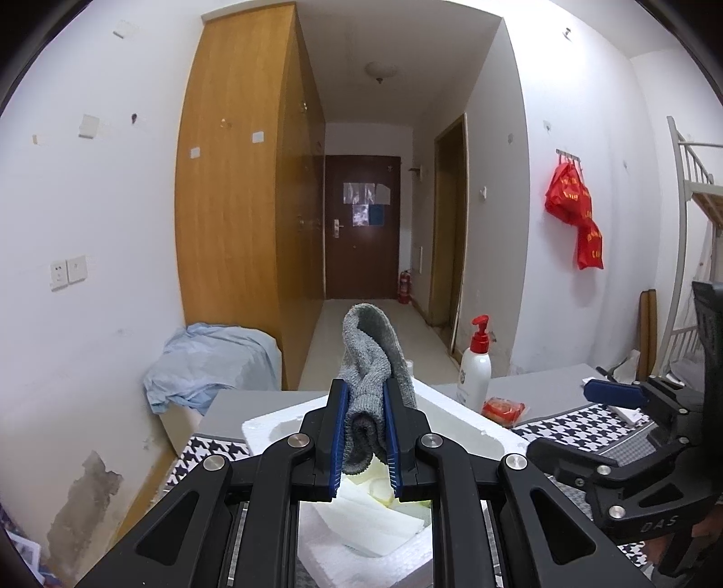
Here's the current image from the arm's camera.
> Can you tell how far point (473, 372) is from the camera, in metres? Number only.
0.367
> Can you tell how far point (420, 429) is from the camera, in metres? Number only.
0.083
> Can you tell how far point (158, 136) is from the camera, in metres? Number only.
0.860
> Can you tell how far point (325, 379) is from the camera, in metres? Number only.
1.974
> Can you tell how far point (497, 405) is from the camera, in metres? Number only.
0.441
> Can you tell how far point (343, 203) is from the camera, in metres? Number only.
3.561
